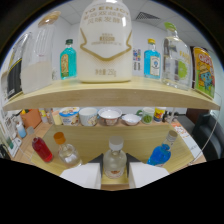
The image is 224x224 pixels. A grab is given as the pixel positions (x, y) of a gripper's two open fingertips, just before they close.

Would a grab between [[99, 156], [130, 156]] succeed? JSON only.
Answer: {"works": true}

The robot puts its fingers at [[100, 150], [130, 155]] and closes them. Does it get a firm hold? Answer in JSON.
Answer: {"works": true}

